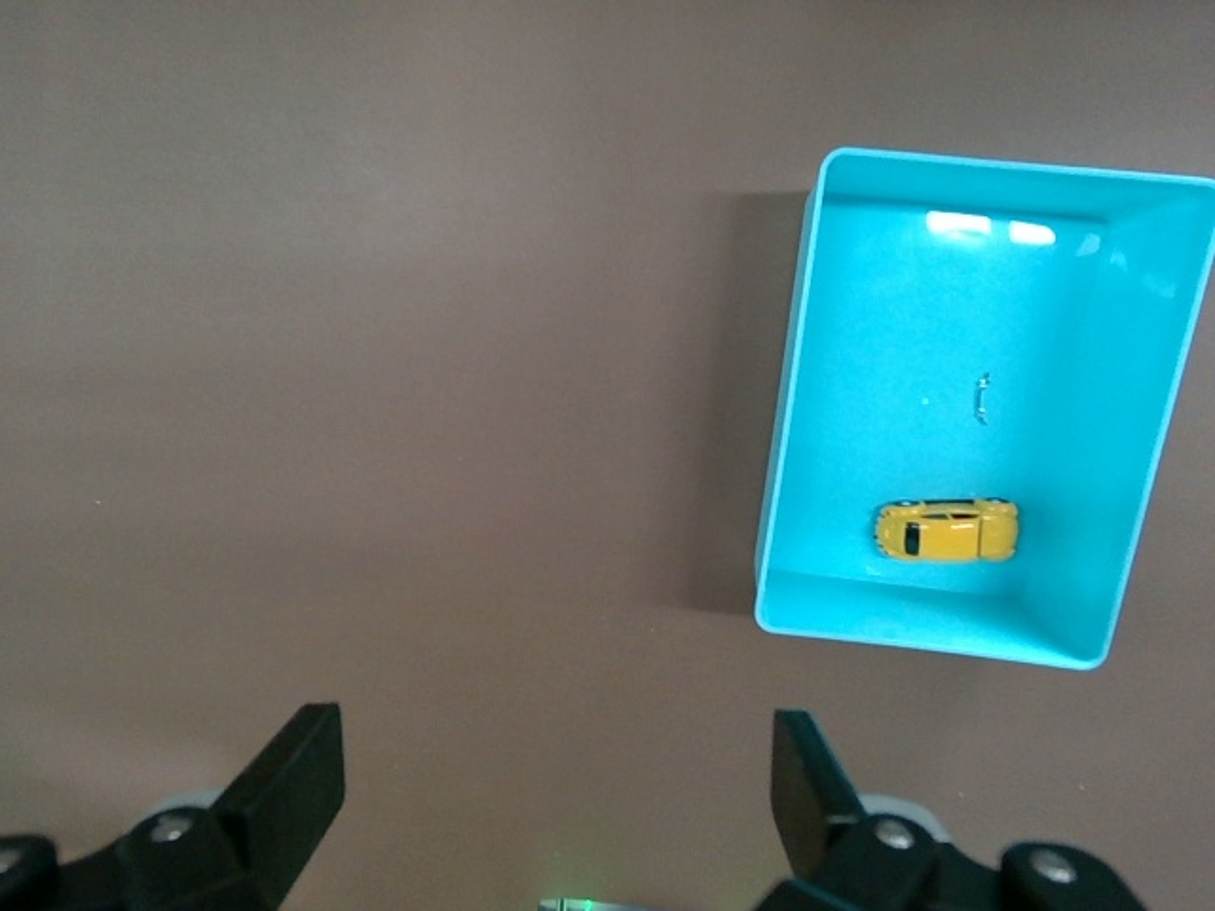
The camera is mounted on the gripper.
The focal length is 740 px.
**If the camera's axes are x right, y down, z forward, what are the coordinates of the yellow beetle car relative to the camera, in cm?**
23.3, 5.5, 55.9

